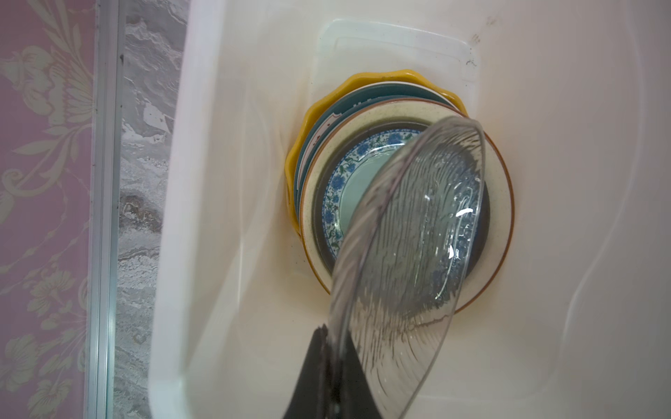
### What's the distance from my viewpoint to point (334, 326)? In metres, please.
about 0.084m

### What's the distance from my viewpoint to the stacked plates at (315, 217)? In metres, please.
about 0.199m

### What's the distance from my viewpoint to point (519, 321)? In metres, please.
about 0.172m

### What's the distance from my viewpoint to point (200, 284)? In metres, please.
about 0.097m

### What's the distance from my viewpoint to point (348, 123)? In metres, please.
about 0.188m

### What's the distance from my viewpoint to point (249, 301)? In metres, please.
about 0.154m

